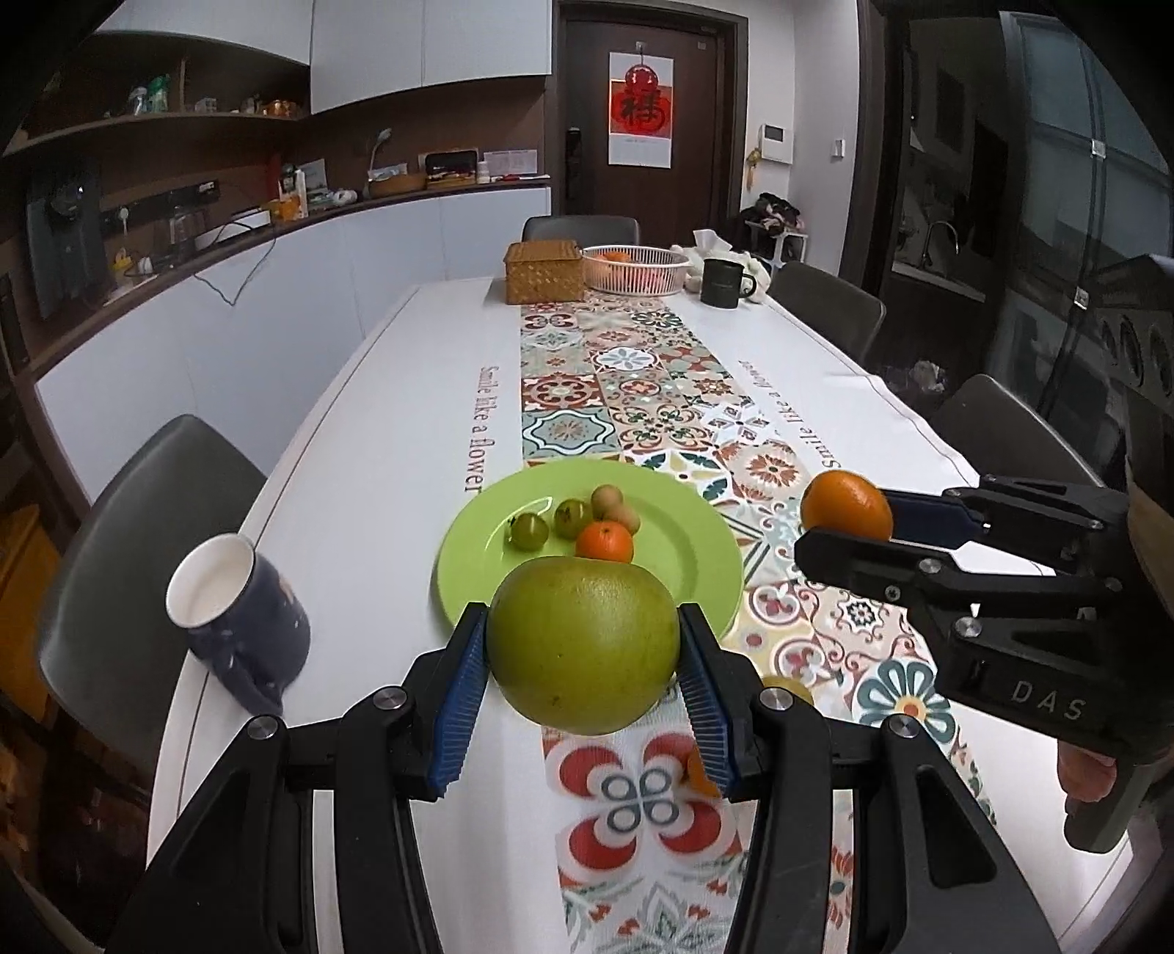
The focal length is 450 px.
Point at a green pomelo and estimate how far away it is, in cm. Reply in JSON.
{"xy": [583, 646], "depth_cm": 9.0}
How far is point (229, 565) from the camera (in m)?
0.22
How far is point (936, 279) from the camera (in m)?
1.58
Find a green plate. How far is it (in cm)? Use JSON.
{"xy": [689, 558], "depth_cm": 32.7}
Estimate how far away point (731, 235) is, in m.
1.93
